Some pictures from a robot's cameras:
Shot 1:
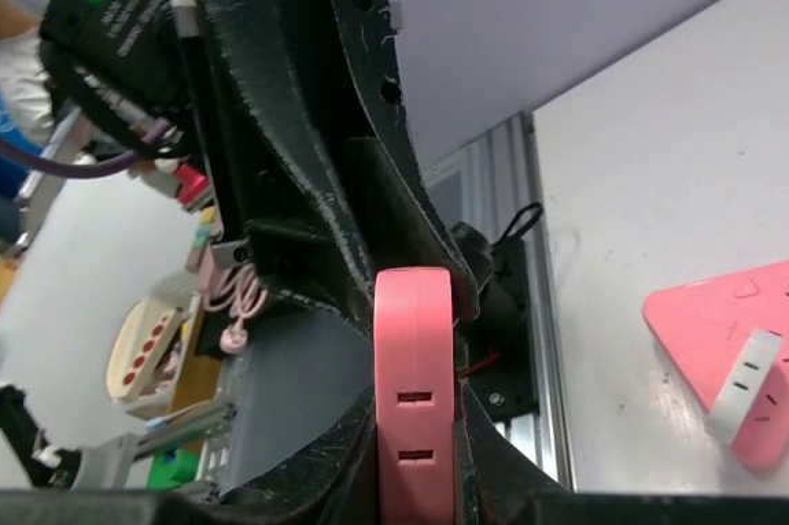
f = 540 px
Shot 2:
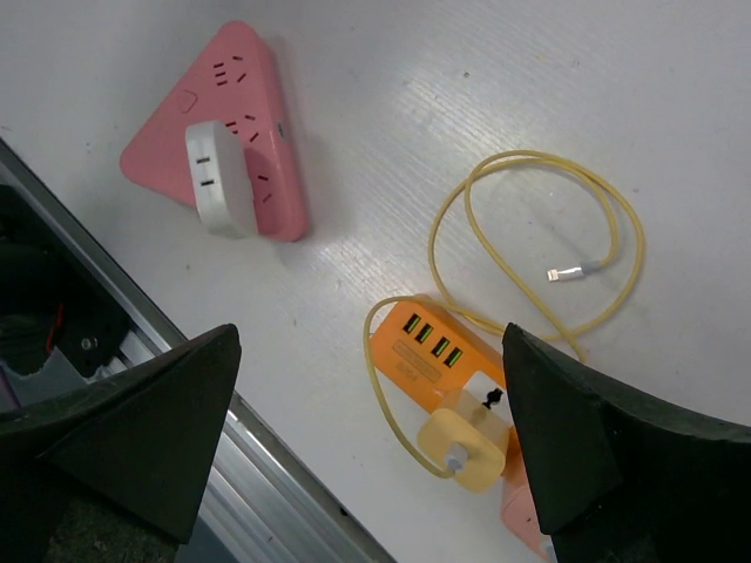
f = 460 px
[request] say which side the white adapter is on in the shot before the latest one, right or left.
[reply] right
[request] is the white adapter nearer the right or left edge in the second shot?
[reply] left
